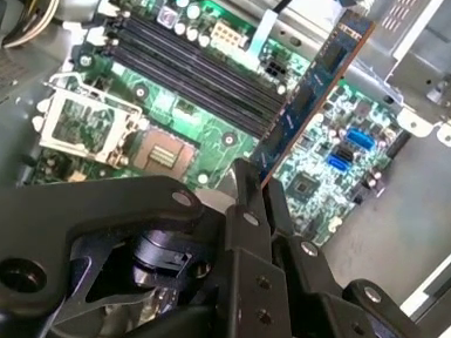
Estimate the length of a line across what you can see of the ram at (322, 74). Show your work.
Physical size ~ 5.6 cm
Edges: (261, 169), (361, 16)
Apparent size = sqrt((361 - 261)**2 + (169 - 16)**2) = 183 px
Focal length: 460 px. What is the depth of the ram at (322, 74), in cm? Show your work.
Distance from the camera = focal length * physical size / apparent size = 460 * 5.6 / 183 = 14.1 cm
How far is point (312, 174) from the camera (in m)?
0.372
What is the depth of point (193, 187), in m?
0.379
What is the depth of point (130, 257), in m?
0.107
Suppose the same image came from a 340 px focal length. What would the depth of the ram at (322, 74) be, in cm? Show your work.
Distance from the camera = focal length * physical size / apparent size = 340 * 5.6 / 183 = 10.4 cm
